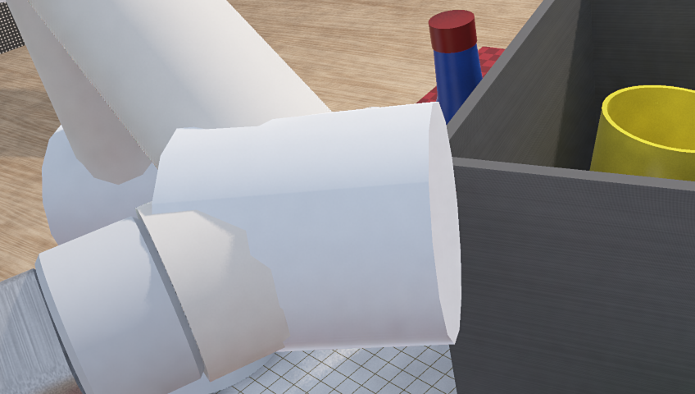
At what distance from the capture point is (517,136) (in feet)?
1.933

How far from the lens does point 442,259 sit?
374mm

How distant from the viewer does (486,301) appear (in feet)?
1.685

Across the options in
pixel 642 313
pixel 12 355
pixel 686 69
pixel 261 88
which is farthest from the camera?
pixel 686 69

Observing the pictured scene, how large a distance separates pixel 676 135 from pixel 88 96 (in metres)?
0.389

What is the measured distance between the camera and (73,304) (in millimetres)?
351

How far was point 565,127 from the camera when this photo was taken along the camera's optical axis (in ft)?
2.230

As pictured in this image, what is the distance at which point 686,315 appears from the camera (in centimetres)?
45.5

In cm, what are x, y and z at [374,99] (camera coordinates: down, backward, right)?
(-27.2, -260.3, 7.5)

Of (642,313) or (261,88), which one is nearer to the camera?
(261,88)

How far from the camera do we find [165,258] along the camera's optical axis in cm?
35.9

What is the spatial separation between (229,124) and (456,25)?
239 mm

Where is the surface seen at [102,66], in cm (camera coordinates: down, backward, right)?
(-6.2, -44.6, -11.8)

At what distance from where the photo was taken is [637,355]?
1.589ft

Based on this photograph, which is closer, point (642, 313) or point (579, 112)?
point (642, 313)

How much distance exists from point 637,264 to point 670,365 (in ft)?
0.212

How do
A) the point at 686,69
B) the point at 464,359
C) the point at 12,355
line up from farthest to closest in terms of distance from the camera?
the point at 686,69 → the point at 464,359 → the point at 12,355

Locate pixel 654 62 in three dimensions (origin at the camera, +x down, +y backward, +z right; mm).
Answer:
(-102, -704, 233)

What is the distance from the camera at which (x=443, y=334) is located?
1.224 feet

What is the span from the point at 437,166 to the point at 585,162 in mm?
390

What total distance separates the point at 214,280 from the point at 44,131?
103.57 inches

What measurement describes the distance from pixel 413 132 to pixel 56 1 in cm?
21.3
